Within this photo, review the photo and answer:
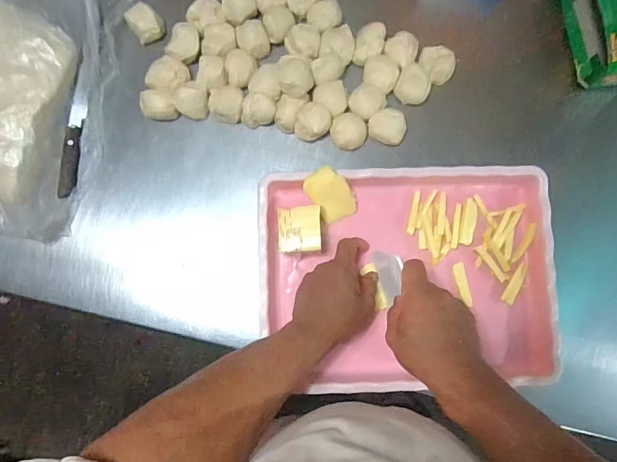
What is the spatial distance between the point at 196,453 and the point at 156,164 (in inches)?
15.46

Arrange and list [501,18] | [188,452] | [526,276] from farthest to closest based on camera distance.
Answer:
[501,18]
[526,276]
[188,452]

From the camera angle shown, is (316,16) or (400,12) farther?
(400,12)

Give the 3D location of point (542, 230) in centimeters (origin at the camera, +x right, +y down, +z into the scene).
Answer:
(30.4, 0.0, 52.1)

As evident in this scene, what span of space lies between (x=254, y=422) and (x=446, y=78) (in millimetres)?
492

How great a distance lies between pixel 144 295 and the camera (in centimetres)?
55.3

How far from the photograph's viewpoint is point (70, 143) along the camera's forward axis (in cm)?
57.5

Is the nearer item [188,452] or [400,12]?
[188,452]

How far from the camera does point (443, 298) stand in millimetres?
410

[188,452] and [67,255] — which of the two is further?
[67,255]

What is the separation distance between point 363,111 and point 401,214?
0.145m

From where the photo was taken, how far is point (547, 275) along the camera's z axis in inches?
20.17

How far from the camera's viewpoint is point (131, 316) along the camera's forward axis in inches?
21.51

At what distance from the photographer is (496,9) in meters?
0.597

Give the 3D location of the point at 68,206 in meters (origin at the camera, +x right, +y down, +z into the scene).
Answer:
(-0.309, -0.030, 0.561)

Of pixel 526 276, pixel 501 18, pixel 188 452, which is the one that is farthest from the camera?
pixel 501 18

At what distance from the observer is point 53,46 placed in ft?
1.836

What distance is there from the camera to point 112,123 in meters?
0.578

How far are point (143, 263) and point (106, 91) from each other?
9.25 inches

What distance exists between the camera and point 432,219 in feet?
1.768

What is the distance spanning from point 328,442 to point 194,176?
1.298ft

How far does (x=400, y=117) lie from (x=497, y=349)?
13.01 inches

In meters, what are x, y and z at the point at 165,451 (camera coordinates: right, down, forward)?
(-0.101, 0.156, 0.290)
